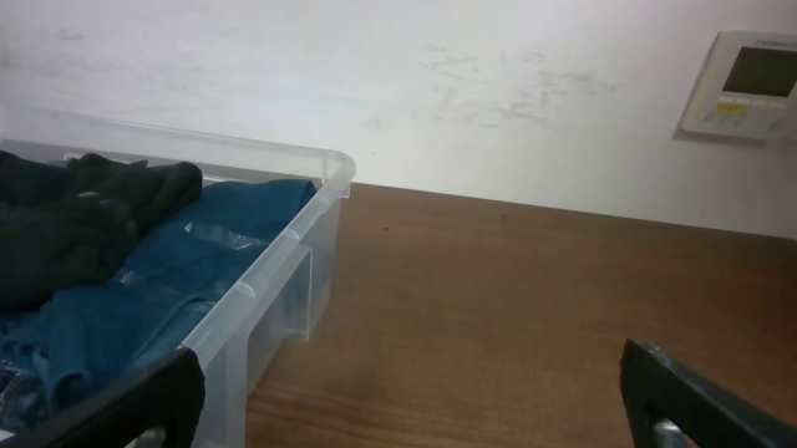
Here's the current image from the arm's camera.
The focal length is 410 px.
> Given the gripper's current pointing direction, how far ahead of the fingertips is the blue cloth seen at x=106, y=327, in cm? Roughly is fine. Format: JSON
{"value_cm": 9}
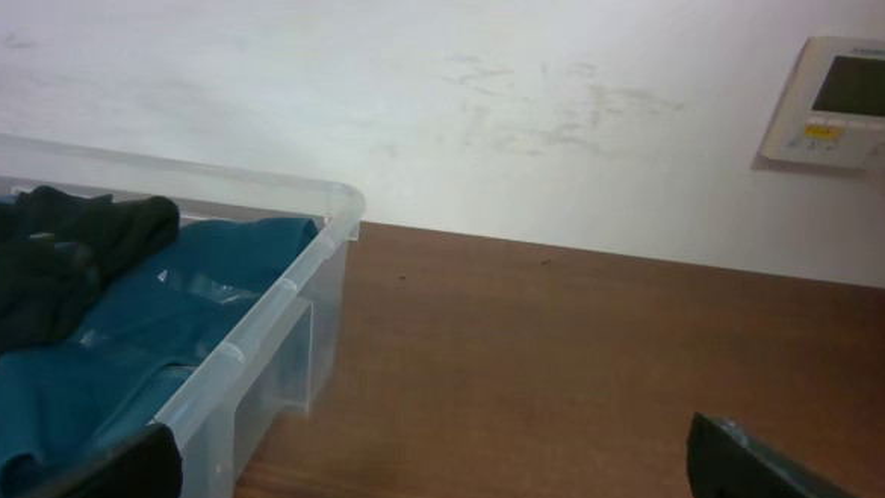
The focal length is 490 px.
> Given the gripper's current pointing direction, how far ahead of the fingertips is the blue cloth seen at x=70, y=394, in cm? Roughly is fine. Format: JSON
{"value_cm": 9}
